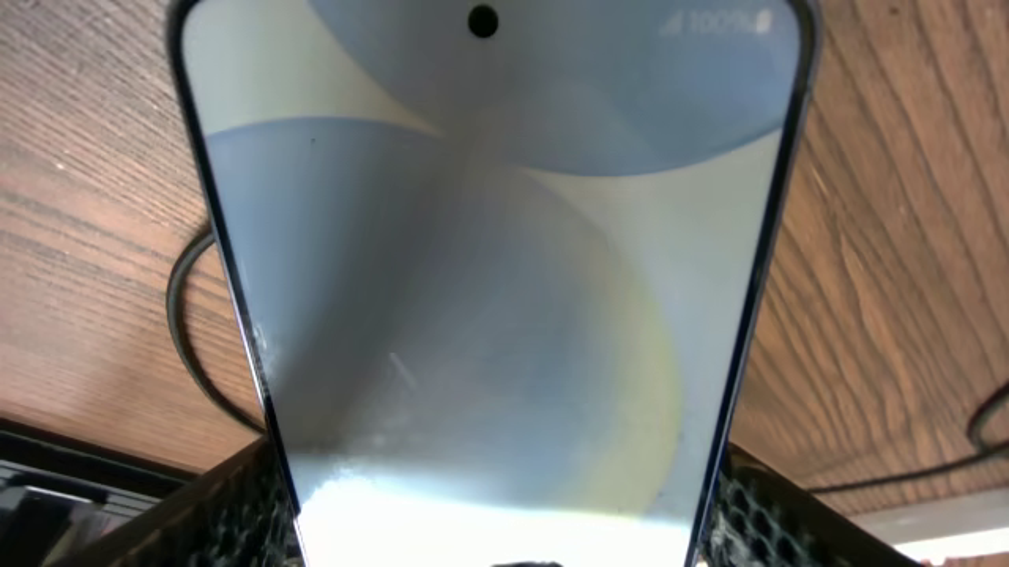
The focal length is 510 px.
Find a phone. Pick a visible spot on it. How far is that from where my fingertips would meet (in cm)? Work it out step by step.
Where the fingertips would meet: pixel (501, 465), depth ≈ 9.5 cm
Phone: pixel (495, 166), depth ≈ 6.0 cm
Ahead = object depth - fingertip depth = 6.0 - 9.5 = -3.5 cm
Right of the fingertips ≈ 0.0 cm
Down from the fingertips ≈ -4.7 cm
Total distance = sqrt(ahead^2 + right^2 + down^2) = sqrt((-3.5)^2 + 0.0^2 + (-4.7)^2) = 5.9 cm
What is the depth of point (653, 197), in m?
0.061
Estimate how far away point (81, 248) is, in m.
0.170
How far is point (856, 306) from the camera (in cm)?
18.9
